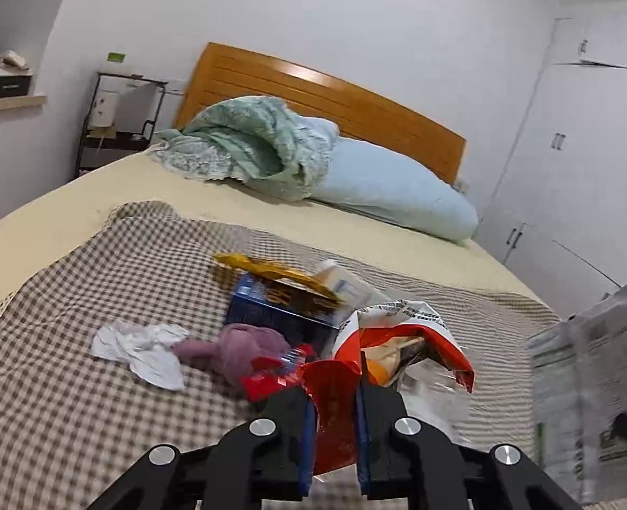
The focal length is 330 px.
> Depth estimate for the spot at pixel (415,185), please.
I'd estimate 1377 millimetres.
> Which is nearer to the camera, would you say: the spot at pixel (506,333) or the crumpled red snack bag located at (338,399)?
The crumpled red snack bag located at (338,399) is closer to the camera.
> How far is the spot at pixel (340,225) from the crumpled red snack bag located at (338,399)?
Approximately 982 millimetres.
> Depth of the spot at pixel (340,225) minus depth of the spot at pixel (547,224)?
Just about -601 millimetres.
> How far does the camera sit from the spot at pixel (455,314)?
About 707 millimetres from the camera.
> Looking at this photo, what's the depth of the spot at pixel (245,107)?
It's roughly 978 millimetres from the lens.
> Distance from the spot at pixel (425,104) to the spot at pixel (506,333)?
Estimated: 1695 millimetres.
